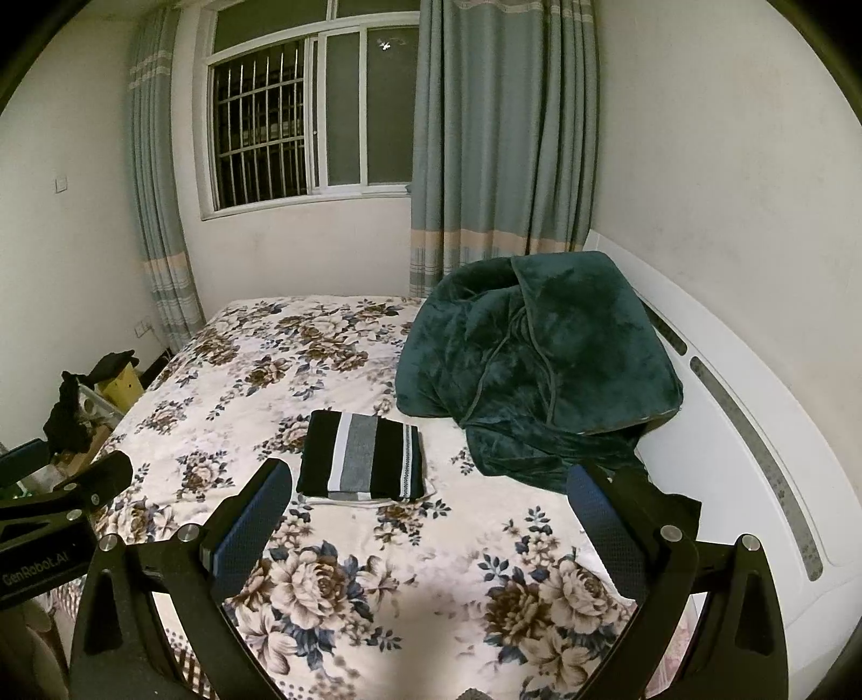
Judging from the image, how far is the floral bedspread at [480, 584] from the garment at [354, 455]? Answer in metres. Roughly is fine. Around 0.45m.
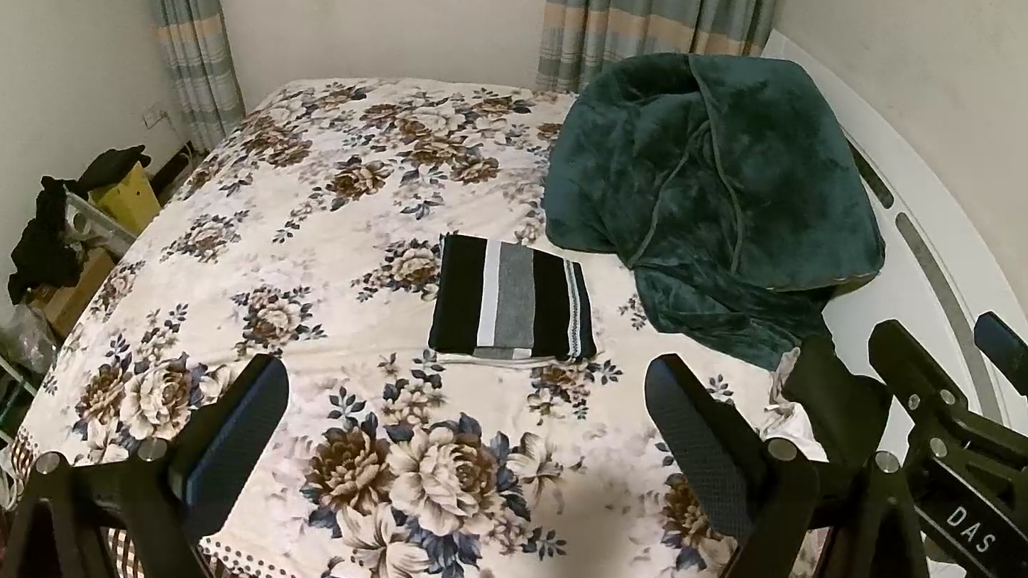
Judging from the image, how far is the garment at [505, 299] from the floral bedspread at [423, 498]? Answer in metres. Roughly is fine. Around 0.40m.
